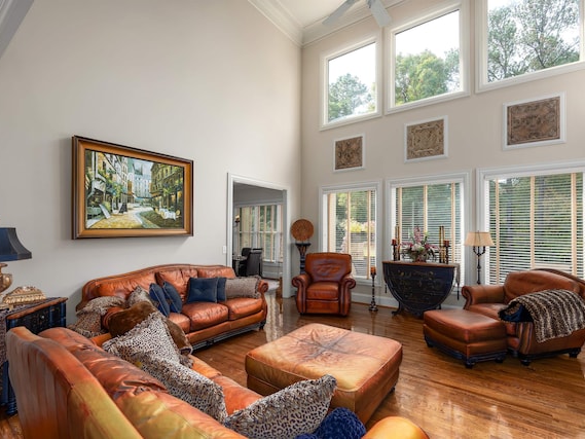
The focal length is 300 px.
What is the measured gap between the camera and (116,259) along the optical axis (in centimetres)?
366

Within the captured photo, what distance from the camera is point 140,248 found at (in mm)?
3892

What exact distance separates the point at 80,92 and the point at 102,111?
10.2 inches

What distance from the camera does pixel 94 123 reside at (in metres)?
3.48

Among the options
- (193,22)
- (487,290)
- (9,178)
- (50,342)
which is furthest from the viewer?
(193,22)

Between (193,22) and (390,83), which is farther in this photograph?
(390,83)

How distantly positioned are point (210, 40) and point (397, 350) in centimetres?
504

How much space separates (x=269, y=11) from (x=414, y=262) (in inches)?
212

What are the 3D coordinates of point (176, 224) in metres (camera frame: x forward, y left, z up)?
(4.24, 1.61, -0.07)

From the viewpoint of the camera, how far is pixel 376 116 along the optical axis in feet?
18.5

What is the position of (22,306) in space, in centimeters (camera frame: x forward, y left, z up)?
(252, 220, -71)

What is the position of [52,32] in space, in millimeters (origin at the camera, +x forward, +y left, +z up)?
(3192, 2471, 1939)

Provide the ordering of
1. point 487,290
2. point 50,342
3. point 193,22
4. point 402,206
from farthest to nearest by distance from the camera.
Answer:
1. point 402,206
2. point 193,22
3. point 487,290
4. point 50,342

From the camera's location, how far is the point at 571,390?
2.43 meters

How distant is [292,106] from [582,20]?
4767mm

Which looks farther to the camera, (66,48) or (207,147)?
(207,147)

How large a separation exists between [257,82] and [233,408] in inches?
211

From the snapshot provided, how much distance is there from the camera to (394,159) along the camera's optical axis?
542cm

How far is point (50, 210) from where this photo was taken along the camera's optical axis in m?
3.16

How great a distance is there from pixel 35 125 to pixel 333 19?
3938 millimetres

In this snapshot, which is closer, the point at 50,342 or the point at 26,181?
the point at 50,342

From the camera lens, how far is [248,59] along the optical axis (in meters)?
5.39

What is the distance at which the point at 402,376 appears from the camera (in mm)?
2755
